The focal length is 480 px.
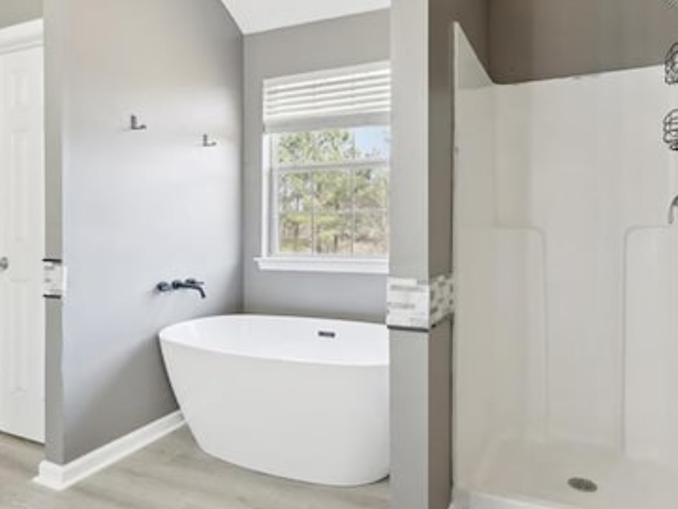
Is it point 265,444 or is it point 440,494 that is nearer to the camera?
point 440,494

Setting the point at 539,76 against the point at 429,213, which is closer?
the point at 429,213

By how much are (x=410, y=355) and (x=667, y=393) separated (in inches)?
56.1

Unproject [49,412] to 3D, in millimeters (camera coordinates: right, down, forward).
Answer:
(-1277, 693, 2228)

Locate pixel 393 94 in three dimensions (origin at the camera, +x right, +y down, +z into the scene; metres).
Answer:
(0.18, -0.52, 1.52)

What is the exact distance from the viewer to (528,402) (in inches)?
95.0

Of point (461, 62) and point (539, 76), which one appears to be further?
point (539, 76)

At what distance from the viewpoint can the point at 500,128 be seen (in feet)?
7.77

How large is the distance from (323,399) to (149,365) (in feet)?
3.72

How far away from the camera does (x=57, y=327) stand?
2199mm

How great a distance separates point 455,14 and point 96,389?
2.27 meters

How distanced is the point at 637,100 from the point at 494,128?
639 mm

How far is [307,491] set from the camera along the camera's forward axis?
6.97 feet

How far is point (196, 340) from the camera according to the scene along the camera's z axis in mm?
2805

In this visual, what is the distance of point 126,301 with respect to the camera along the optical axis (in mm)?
2501

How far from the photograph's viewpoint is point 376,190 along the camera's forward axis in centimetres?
299

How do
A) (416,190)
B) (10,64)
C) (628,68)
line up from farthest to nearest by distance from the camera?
(10,64), (628,68), (416,190)

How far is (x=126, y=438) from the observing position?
2.48 metres

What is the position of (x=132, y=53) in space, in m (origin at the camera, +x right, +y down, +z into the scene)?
(-1.05, -1.04, 2.46)

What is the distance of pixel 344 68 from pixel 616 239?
1.83 meters

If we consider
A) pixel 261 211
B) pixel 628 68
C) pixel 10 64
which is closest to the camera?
pixel 628 68

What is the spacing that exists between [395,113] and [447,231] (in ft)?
1.55

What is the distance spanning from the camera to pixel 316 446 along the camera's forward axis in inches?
83.2
